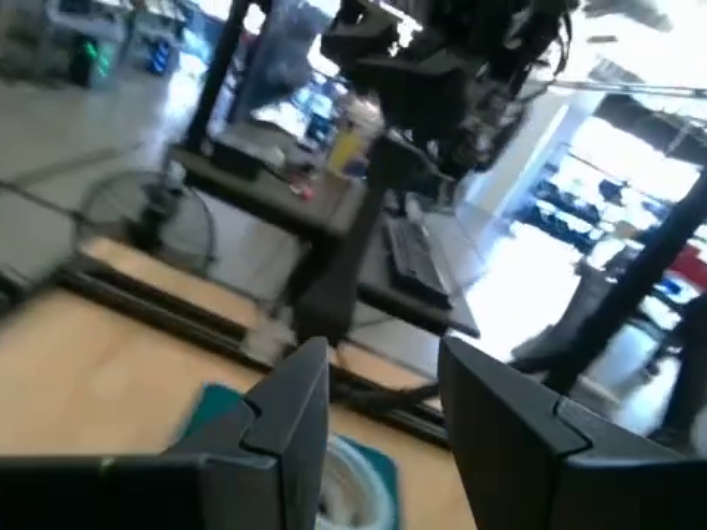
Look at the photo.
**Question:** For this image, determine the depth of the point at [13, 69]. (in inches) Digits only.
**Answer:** 145.9

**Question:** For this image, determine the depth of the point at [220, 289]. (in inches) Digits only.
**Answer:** 32.9

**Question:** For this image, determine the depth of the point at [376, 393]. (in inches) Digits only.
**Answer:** 29.2

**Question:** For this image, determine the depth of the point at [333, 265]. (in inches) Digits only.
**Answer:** 27.6

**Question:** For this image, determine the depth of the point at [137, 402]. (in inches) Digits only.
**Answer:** 21.7

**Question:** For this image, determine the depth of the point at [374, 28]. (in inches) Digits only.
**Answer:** 13.6

